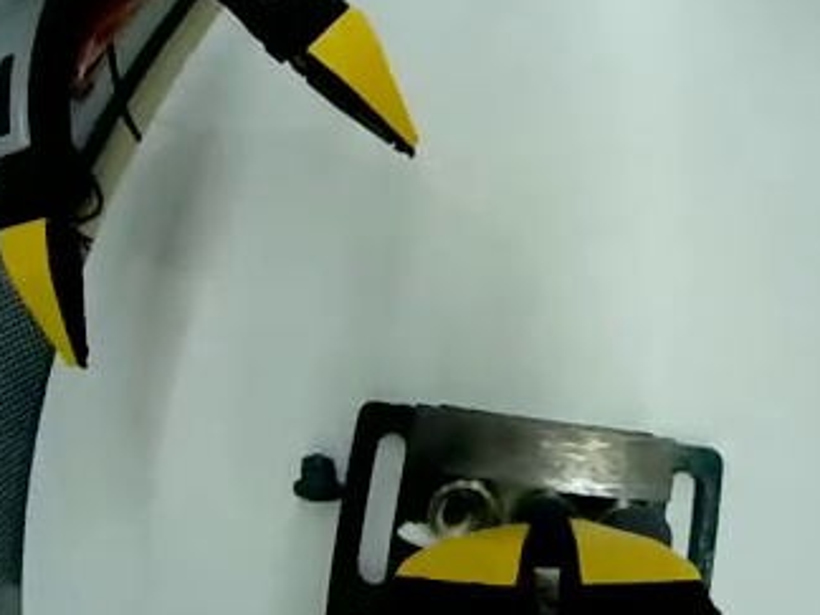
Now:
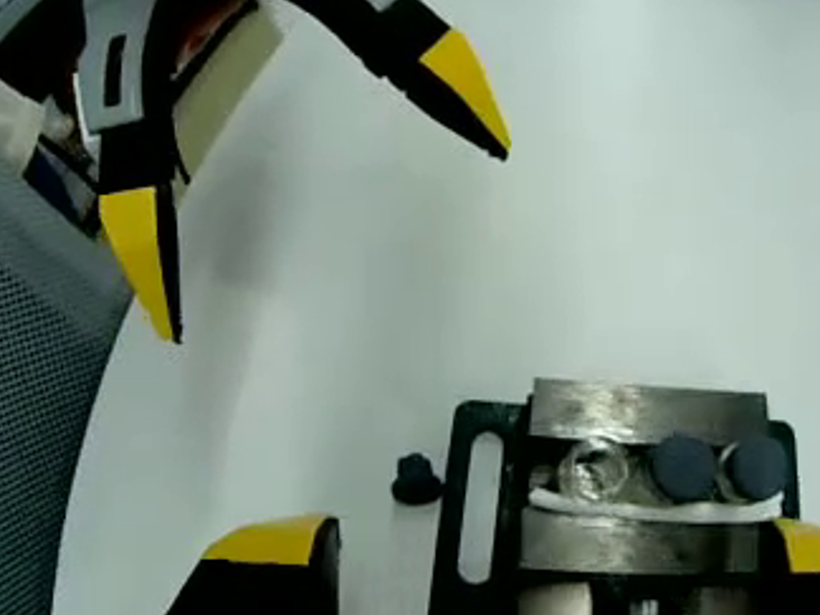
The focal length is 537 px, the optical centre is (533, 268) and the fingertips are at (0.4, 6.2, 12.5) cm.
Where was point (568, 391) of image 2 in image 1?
[452, 421]
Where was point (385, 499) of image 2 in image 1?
[290, 496]
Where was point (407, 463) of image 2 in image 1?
[310, 463]
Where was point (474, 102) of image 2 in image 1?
[370, 96]
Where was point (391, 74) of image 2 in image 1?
[290, 59]
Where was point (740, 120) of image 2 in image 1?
[731, 95]
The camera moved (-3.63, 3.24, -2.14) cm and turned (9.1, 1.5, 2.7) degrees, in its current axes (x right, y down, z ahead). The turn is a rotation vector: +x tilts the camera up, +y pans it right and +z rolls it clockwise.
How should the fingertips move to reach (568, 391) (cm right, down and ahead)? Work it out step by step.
In image 1: (452, 421)
Lens distortion: small
Without the rotation = (452, 421) rotated by (-9.1, -1.5, -2.7) degrees = (442, 524)
Disparity in y = 524 - 391 = 133 px
Pixels from centre = 524 - 268 = 256 px
Depth = (focal length * move down - pixels from centre * move ahead) / disparity = (537 * 3.24 - 256 * (-2.14)) / 133 = (1739.88 - (-547.84)) / 133 = 2287.72 / 133 = 17.2 cm
Right of the camera = (x - centre x) * depth / focal length = (568 - 533) * 17.2 / 537 = 1.1 cm
Down from the camera = (y - centre y) * depth / focal length = (391 - 268) * 17.2 / 537 = 3.9 cm
Offset = (right, down, depth) - fingertips = (1.1, 3.9, 17.2) - (0.4, 6.2, 12.5) = (0.7, -2.3, 4.7) cm
Between the fingers? no
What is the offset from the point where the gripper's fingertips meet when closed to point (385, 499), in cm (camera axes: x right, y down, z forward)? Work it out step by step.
In image 1: (290, 496)
Lens distortion: too large to triangulate
Estimated depth ≈ 18.3 cm
Right of the camera ≈ -5.6 cm
Down from the camera ≈ 8.7 cm
Offset = (right, down, depth) - fingertips = (-5.6, 8.7, 18.3) - (0.4, 6.2, 12.5) = (-6.0, 2.5, 5.8) cm
Between the fingers? no
